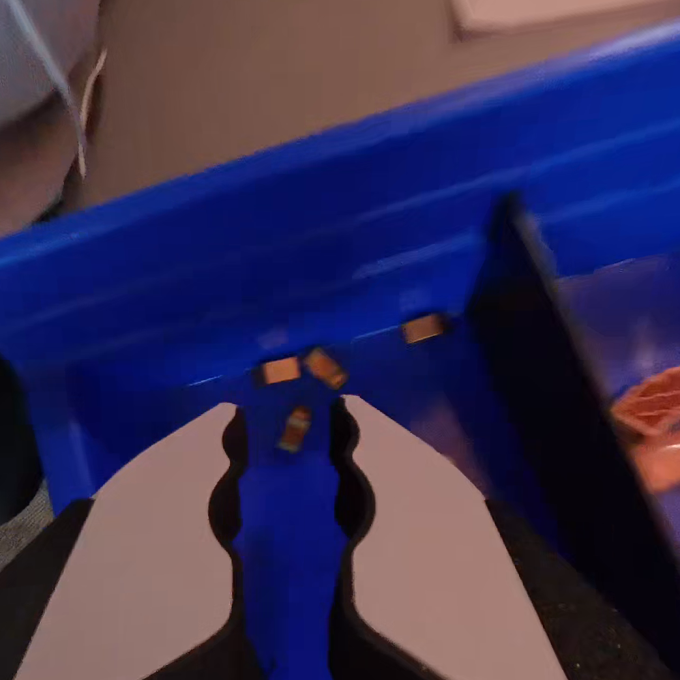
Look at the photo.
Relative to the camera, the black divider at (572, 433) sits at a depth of 148 mm.
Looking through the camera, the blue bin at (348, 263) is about 157 mm away.
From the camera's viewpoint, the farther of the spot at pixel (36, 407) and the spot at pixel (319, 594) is the spot at pixel (319, 594).
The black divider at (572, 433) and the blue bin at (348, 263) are 78 mm apart.
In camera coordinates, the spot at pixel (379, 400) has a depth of 201 mm.
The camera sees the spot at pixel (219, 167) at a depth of 116 mm.
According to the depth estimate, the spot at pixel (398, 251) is 158 mm from the camera.
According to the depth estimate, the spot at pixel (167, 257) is 129 mm from the camera.
